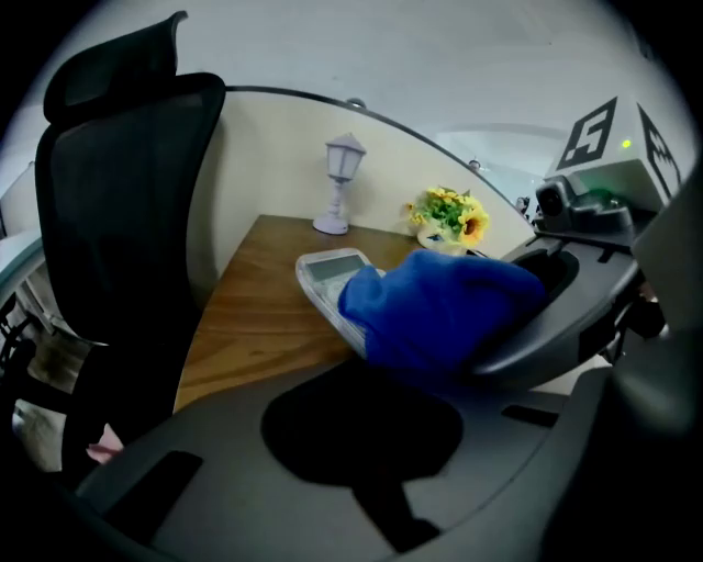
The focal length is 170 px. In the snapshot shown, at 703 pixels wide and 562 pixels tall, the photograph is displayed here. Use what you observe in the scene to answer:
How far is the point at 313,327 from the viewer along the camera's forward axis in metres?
0.14

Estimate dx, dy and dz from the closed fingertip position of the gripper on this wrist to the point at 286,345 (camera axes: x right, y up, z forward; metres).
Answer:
(-0.062, 0.002, 0.009)

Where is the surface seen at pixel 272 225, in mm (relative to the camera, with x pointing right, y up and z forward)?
(-160, 105, 296)

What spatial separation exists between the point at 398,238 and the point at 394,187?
0.14 metres

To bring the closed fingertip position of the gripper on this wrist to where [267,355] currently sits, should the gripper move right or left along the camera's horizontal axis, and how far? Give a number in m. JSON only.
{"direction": "left", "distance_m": 0.073}

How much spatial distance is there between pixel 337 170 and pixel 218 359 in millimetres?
312

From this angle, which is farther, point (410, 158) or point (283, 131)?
point (410, 158)

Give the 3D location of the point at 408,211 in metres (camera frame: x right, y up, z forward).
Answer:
(0.149, 0.193, 0.439)

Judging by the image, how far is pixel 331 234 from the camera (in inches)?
12.81

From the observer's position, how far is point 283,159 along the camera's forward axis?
0.929ft

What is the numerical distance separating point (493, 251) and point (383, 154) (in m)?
0.75

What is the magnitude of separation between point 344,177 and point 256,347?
0.971 feet

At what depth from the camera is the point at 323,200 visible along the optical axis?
359 millimetres

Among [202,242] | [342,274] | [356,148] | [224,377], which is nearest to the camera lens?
[224,377]

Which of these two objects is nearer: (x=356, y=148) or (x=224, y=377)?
(x=224, y=377)

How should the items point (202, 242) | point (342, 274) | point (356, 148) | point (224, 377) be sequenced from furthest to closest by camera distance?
point (202, 242), point (356, 148), point (342, 274), point (224, 377)

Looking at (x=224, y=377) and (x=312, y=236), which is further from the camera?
(x=312, y=236)

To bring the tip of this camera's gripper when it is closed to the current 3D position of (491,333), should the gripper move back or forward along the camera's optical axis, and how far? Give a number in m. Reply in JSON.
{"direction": "back", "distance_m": 0.050}

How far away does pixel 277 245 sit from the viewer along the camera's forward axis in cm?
23.8

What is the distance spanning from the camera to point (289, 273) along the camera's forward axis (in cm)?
19.1

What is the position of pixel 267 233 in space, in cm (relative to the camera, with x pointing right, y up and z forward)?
(-15.3, 8.0, 26.3)

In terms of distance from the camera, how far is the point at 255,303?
142 millimetres

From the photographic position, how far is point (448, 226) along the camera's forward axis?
0.35 m

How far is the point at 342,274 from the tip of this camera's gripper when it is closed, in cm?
9.2

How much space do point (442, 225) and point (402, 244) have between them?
0.10 metres

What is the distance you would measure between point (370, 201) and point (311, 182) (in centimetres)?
15.1

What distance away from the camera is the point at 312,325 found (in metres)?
0.14
